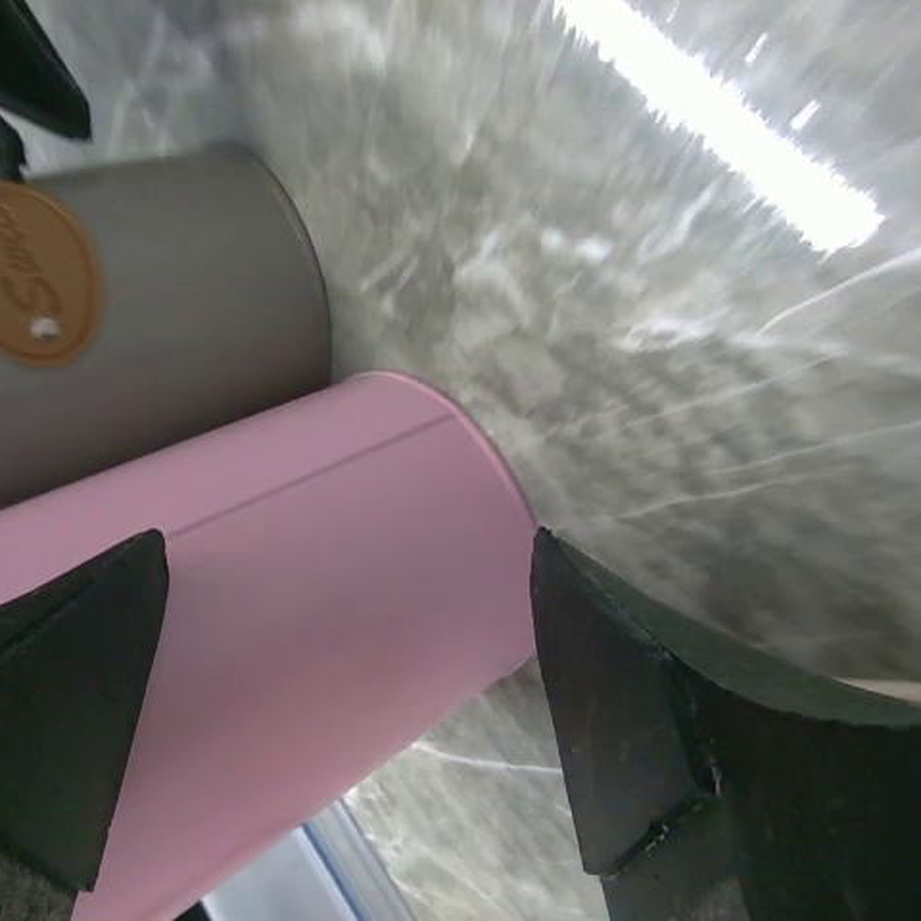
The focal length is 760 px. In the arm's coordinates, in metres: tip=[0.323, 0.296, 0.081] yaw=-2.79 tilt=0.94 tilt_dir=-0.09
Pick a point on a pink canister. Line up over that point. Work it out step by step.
Pink canister: at (281, 576)
Where the gripper would land: (559, 447)
Error right in the picture ≈ -0.018 m
Error up in the picture ≈ -0.016 m
Picture right, in the arm's axes = (cos(yaw), sin(yaw)) = (cos(-2.79), sin(-2.79)) = (-0.939, -0.344)
Picture up, in the arm's axes = (-sin(yaw), cos(yaw)) = (0.344, -0.939)
Move = error right × picture right + error up × picture up = -0.018 × (-0.939, -0.344) + (-0.016) × (0.344, -0.939) = (0.011, 0.021) m
New position = tip + move = (0.323, 0.296) + (0.011, 0.021) = (0.334, 0.317) m
Distance to move = √(0.011² + 0.021²) = 0.024 m
Already lined up (within 0.02 m)? 0.024 ≥ 0.02, so no
